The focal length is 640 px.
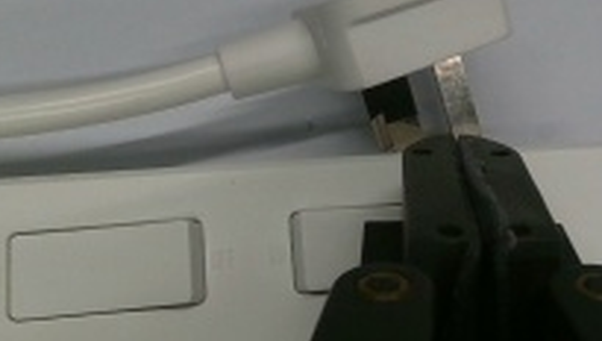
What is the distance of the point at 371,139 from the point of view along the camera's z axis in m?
0.138

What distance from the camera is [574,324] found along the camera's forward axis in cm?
6.4

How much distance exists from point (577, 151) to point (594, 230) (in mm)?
15

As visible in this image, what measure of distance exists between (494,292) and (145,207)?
0.060 m

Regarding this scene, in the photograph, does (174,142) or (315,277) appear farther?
(174,142)

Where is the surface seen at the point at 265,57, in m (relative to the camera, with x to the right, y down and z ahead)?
(-0.006, -0.020, 0.118)

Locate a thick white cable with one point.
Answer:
[10, 104]

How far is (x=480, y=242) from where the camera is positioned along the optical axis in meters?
0.078

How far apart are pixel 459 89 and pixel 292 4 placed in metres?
0.054

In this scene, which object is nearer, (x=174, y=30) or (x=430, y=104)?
(x=430, y=104)

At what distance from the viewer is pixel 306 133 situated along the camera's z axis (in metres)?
0.139

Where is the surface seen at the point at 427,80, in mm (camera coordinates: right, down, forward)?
(21, -15, 103)

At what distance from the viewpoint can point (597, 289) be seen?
6.9cm

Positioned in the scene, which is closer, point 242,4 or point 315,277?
point 315,277

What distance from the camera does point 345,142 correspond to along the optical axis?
13.8cm

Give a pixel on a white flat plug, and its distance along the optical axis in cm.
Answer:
[412,33], 10.9 cm

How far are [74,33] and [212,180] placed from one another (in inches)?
2.16

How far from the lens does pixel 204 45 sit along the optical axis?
143 mm

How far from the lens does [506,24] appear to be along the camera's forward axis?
0.112 m
